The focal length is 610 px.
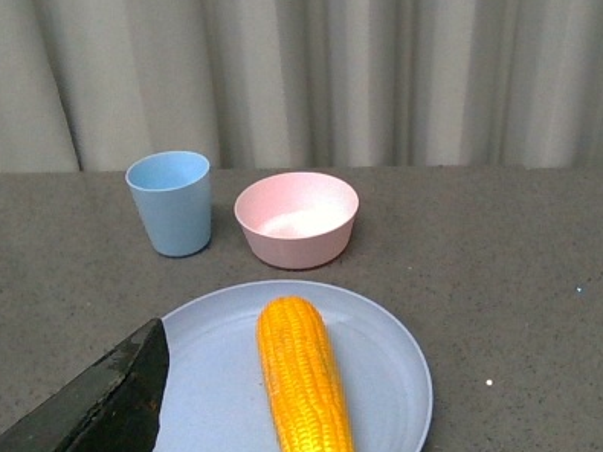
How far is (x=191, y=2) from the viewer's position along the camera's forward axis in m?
0.66

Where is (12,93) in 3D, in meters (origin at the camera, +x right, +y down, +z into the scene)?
(-0.325, -0.151, 0.709)

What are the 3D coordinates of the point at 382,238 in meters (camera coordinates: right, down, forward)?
(0.082, 0.013, 0.605)

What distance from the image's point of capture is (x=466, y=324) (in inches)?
19.40

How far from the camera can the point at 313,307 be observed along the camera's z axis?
46.2cm

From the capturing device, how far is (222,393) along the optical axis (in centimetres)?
44.5

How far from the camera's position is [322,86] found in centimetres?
73.0

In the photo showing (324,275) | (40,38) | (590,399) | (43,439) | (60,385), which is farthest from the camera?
(40,38)

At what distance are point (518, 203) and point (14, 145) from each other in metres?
0.59

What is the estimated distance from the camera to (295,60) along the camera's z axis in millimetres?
698

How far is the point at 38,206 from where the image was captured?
27.74 inches

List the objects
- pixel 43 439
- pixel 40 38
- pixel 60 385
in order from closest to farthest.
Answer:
pixel 43 439 → pixel 60 385 → pixel 40 38

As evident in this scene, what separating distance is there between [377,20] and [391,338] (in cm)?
37.1

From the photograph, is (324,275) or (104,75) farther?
(104,75)

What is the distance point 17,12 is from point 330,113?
36.0cm

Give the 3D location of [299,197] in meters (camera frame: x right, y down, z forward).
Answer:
(0.000, -0.030, 0.646)

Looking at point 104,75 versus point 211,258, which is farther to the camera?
point 104,75

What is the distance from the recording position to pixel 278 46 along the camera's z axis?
2.216 ft

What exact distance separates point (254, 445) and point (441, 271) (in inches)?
9.42

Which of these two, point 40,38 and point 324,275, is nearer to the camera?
point 324,275

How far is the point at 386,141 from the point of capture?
2.450 feet

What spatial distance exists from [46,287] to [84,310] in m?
0.06
